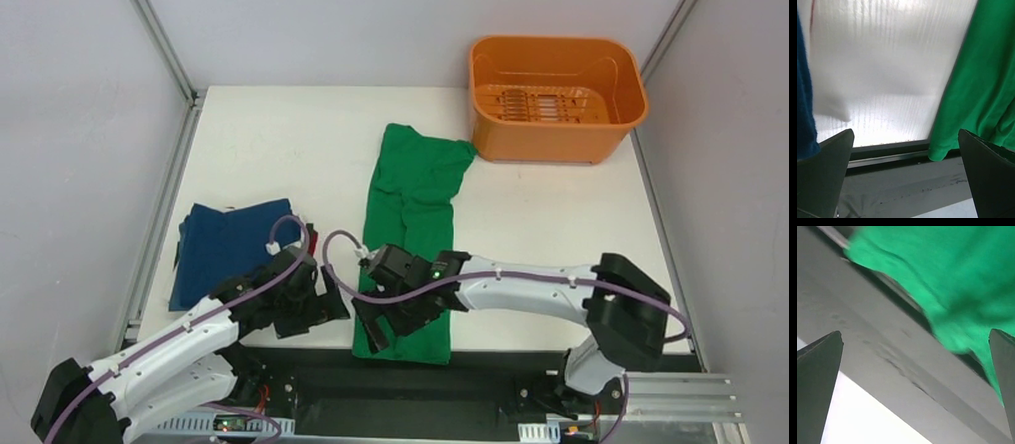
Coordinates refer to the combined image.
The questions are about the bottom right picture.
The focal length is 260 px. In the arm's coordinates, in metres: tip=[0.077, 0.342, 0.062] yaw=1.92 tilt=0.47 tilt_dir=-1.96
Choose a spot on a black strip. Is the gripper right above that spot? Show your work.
Black strip: pixel (877, 342)
Spot straight below the gripper: (942, 293)
Offset right in the picture ≈ -0.058 m
Offset up in the picture ≈ -0.063 m
Picture right, in the arm's axes = (cos(yaw), sin(yaw)) = (cos(1.92), sin(1.92)) = (-0.342, 0.940)
Picture up, in the arm's axes = (-sin(yaw), cos(yaw)) = (-0.940, -0.342)
Move = offset right * picture right + offset up * picture up = -0.058 * (-0.342, 0.940) + (-0.063) * (-0.940, -0.342) = (0.079, -0.033) m
New position = tip + move = (0.077, 0.342) + (0.079, -0.033) = (0.156, 0.309) m
Distance to move = sqrt(0.079^2 + (-0.033)^2) = 0.086 m
Lined up (within 0.02 m)? 0.086 >= 0.02, so no
